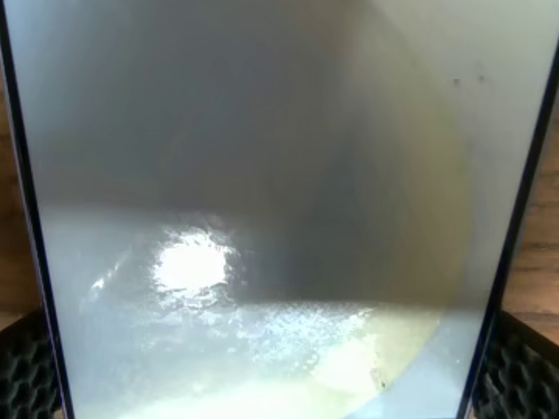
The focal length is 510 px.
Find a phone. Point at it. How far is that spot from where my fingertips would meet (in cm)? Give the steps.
Where the fingertips would meet: pixel (249, 339), depth: about 9.5 cm
Phone: pixel (286, 42), depth: about 6.6 cm
Forward = object depth - fingertip depth = 6.6 - 9.5 = -2.9 cm
Right of the fingertips: about 0.5 cm
Down from the fingertips: about -4.9 cm
Straight-line distance = sqrt(forward^2 + right^2 + down^2) = sqrt((-2.9)^2 + 0.5^2 + (-4.9)^2) = 5.7 cm
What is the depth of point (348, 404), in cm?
8.9
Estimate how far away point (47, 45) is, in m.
0.066
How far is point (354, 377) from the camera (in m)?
0.086
